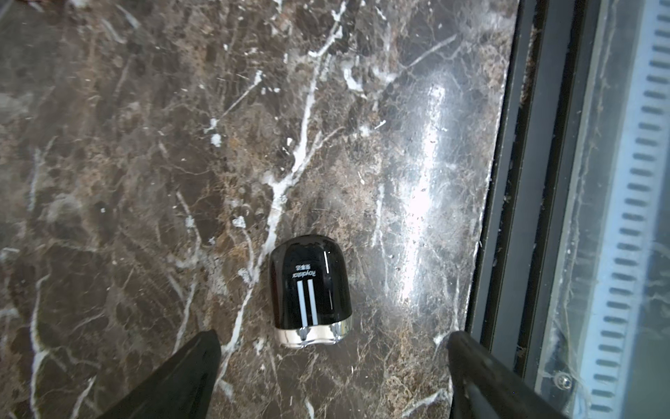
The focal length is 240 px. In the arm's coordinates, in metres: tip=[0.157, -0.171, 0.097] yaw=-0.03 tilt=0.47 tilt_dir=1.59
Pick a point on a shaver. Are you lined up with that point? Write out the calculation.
Shaver: at (308, 269)
Where the gripper would land: (335, 289)
Offset right in the picture ≈ -0.017 m
Offset up in the picture ≈ 0.012 m
Picture right, in the arm's axes = (cos(yaw), sin(yaw)) = (cos(-0.03), sin(-0.03)) = (1.000, -0.030)
Picture up, in the arm's axes = (-sin(yaw), cos(yaw)) = (0.030, 1.000)
Move = offset right × picture right + offset up × picture up = -0.017 × (1.000, -0.030) + 0.012 × (0.030, 1.000) = (-0.017, 0.013) m
Goal = tip + move = (0.157, -0.171) + (-0.017, 0.013) = (0.140, -0.158) m
Length of the move = √((-0.017)² + 0.013²) = 0.021 m
Lined up (within 0.02 m)? 0.021 ≥ 0.02, so no
